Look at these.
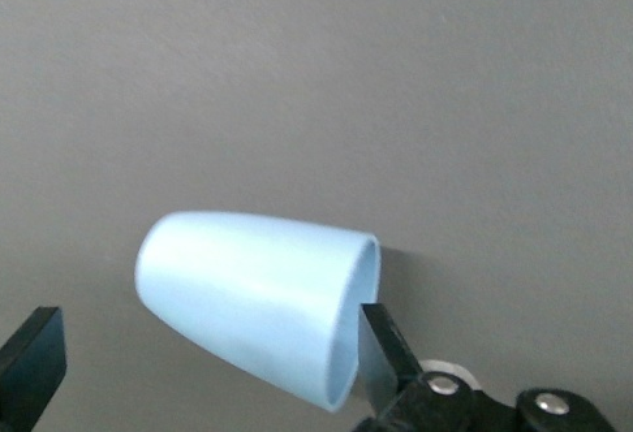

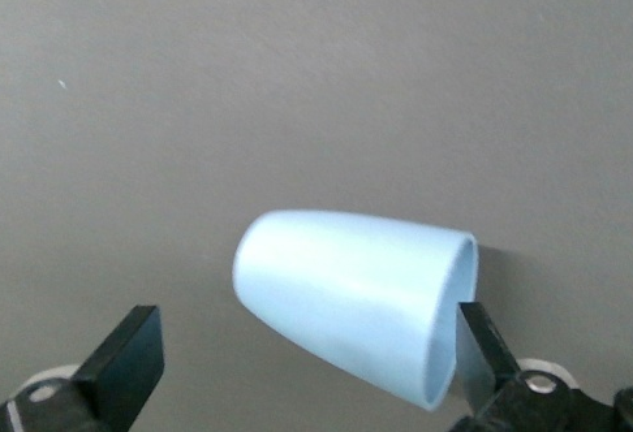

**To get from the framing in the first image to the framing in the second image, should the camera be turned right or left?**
left

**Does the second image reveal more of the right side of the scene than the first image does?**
no

